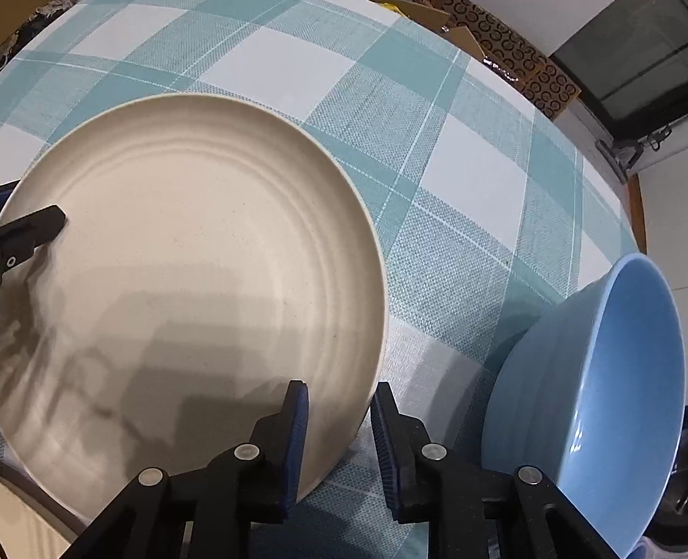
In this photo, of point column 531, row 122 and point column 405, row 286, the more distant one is point column 531, row 122.
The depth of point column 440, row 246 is 0.157 meters.
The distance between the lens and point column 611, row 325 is 0.118 meters.
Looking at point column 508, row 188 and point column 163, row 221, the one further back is point column 508, row 188.
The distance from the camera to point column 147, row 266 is 0.128 meters.
